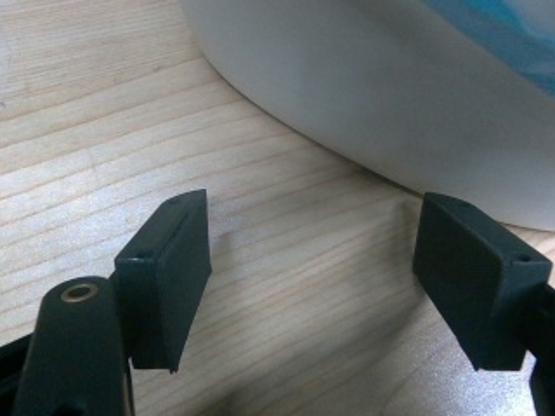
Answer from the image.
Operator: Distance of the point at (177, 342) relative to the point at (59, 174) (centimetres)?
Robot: Roughly 7.7 cm.
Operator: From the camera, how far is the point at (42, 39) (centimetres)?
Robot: Roughly 14.2 cm.
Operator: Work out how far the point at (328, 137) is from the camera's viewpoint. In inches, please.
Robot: Roughly 3.8 in.
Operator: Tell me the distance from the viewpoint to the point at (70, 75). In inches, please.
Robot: Roughly 5.3 in.
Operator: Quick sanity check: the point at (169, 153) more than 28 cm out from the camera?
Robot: No.
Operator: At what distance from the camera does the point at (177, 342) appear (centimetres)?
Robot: Roughly 7.3 cm.
